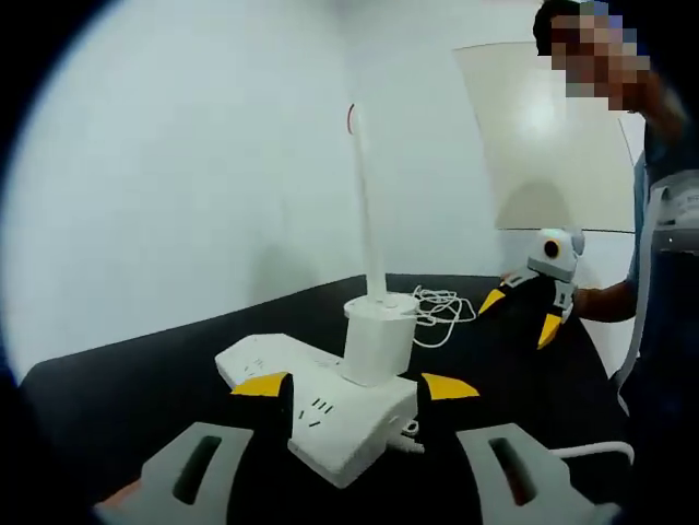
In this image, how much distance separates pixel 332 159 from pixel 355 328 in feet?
2.539

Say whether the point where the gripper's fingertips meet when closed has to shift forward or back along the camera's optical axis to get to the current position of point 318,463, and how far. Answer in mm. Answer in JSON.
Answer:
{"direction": "back", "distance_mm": 29}

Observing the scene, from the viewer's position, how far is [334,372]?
0.177m

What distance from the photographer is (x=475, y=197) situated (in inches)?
26.81

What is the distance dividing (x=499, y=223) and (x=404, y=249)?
37.0 centimetres

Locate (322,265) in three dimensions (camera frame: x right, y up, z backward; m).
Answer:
(-0.107, 0.008, -0.759)

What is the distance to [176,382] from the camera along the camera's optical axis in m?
0.192

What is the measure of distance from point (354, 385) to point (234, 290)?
18.12 inches

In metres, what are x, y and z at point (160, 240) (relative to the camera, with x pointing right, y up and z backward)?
(-0.412, 0.058, -0.356)

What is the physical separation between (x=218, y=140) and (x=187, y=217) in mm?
215

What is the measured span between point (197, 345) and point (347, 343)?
0.296 meters

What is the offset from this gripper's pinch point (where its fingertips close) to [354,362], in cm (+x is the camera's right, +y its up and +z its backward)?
(0.2, -2.1, -4.1)

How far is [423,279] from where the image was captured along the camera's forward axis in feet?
2.375

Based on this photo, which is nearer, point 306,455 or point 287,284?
point 306,455

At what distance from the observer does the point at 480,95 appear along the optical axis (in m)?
0.577

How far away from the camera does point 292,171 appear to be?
0.647m

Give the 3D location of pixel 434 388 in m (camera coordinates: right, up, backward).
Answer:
(0.035, -0.054, -0.089)

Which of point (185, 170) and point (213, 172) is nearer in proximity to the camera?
point (185, 170)

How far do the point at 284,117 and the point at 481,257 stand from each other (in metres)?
0.798

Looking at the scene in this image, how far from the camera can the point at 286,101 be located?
1.971ft

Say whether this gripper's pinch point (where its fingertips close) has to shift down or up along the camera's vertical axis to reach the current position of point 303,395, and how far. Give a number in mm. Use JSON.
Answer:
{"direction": "down", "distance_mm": 43}

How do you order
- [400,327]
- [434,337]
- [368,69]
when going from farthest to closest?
[368,69] > [434,337] > [400,327]

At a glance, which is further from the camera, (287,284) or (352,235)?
(352,235)

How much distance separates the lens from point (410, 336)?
0.628ft

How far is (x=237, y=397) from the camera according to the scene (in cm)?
7.7

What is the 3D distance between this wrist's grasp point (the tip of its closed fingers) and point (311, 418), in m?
0.055

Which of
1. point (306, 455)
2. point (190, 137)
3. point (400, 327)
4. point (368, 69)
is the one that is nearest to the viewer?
point (306, 455)
